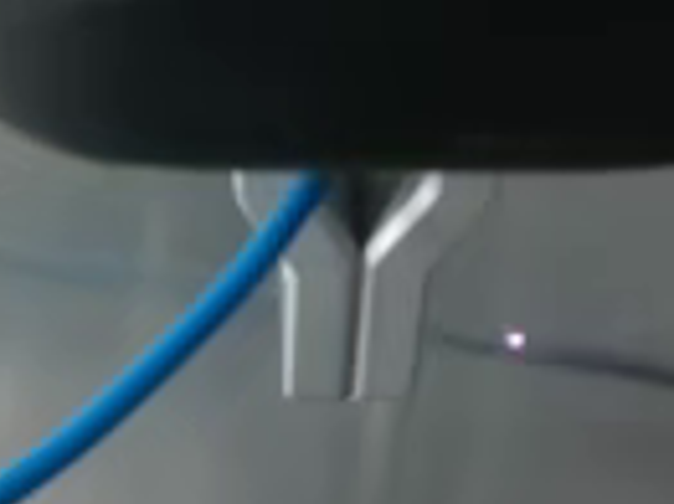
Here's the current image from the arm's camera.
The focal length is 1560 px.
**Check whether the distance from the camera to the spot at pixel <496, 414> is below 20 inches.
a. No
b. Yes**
b.

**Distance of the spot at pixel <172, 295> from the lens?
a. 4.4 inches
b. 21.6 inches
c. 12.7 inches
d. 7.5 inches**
d.

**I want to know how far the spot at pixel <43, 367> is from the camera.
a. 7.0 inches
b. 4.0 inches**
a.

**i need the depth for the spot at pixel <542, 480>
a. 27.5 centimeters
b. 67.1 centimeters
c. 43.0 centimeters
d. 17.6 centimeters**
d.

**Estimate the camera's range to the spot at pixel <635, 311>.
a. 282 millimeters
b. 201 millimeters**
b.

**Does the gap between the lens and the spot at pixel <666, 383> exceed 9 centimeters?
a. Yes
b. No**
a.

